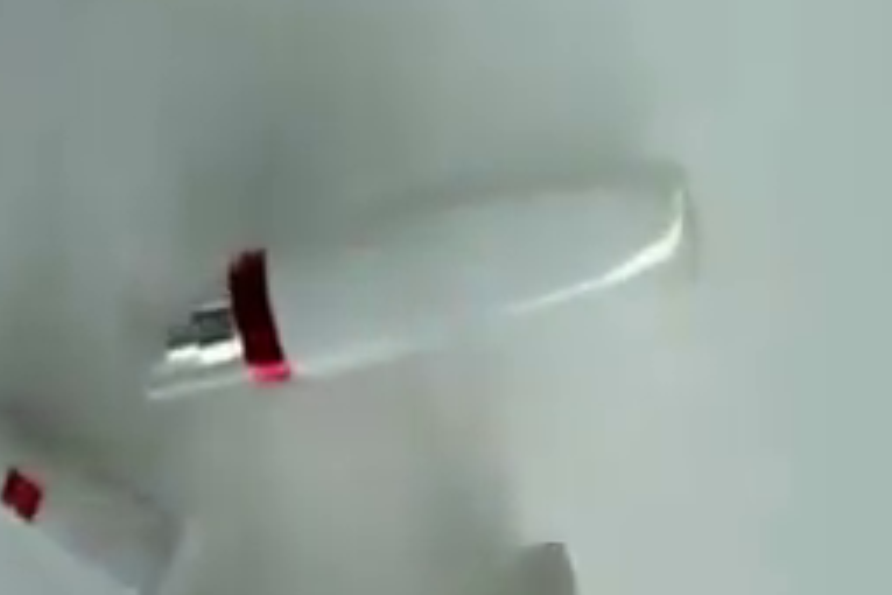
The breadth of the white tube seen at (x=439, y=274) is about 4 cm.
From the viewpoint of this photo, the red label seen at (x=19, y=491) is 20 cm away.
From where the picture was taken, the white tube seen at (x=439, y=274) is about 20 cm away.
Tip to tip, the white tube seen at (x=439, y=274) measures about 16 cm.
